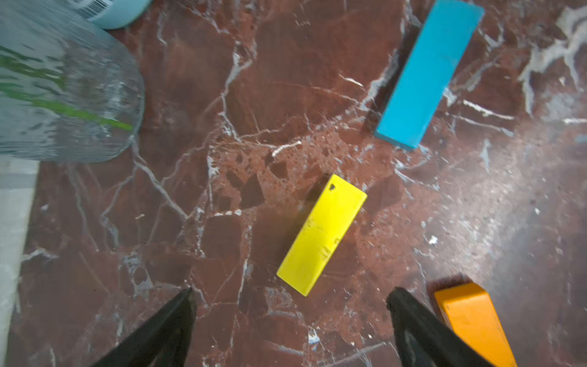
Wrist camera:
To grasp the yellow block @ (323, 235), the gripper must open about 1.2 inches.
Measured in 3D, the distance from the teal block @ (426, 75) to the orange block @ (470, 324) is 6.3 inches.
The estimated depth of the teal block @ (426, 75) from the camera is 5.4 inches.
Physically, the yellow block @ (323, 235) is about 3.5 inches in length.
